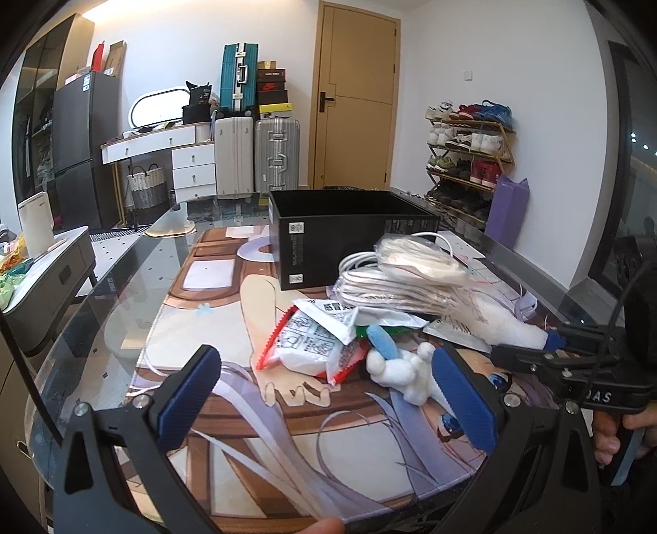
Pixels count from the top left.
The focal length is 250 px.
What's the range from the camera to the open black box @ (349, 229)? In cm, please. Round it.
about 23 centimeters
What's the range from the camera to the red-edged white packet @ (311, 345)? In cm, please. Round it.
about 15 centimeters
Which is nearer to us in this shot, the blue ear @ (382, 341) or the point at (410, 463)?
the point at (410, 463)
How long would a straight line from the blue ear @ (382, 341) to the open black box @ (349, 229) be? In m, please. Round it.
about 0.12 meters
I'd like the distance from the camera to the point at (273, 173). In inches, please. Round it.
about 71 inches
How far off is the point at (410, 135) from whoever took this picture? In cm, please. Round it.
about 219 centimeters
